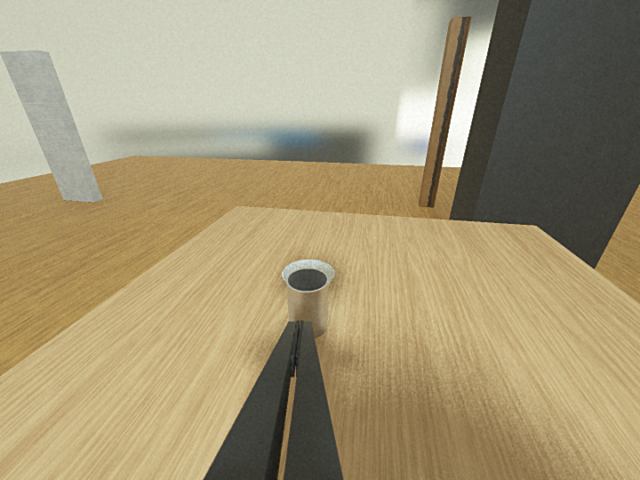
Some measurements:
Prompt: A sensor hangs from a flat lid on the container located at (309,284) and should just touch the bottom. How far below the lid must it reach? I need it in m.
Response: 0.060

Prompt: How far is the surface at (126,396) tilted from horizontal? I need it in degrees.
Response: 0

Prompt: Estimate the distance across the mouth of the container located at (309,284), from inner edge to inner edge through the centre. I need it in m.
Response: 0.041

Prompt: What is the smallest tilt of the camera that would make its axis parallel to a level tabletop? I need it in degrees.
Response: 26

